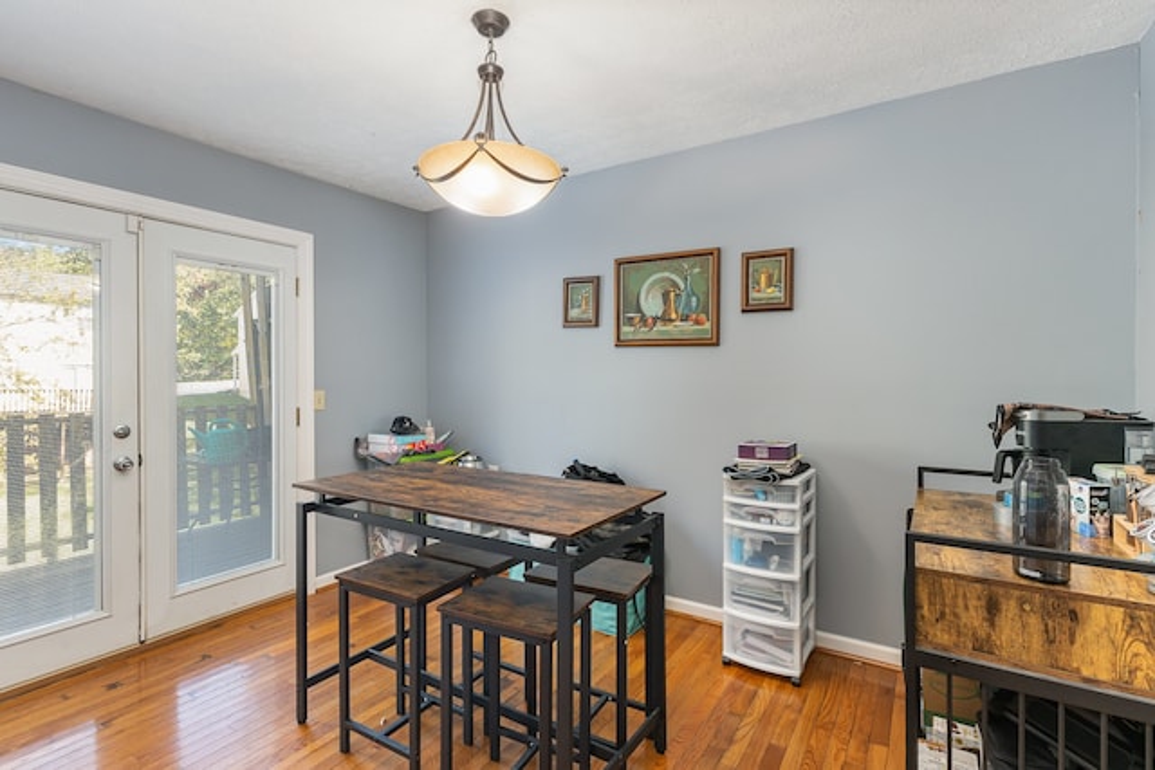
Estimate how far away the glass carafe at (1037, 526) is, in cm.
128.0
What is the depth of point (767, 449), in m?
2.54
